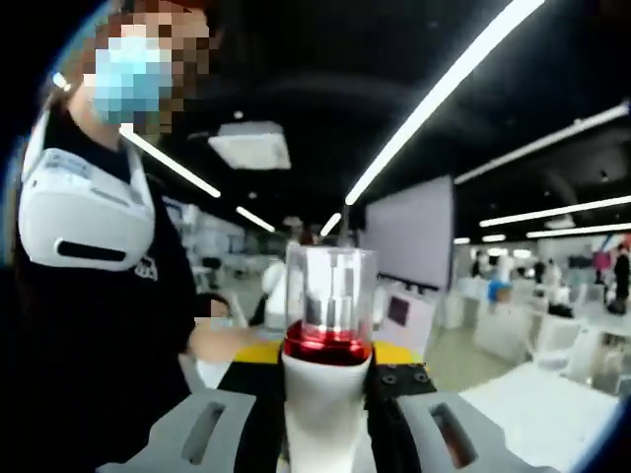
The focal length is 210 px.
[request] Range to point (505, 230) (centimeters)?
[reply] about 366.8 cm
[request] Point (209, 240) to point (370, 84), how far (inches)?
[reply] about 187.3 in
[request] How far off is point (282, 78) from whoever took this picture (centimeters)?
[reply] about 148.3 cm
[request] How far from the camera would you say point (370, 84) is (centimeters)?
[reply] about 153.2 cm
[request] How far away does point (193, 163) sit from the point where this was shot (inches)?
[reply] about 119.9 in
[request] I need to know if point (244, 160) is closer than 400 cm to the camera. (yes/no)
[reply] yes
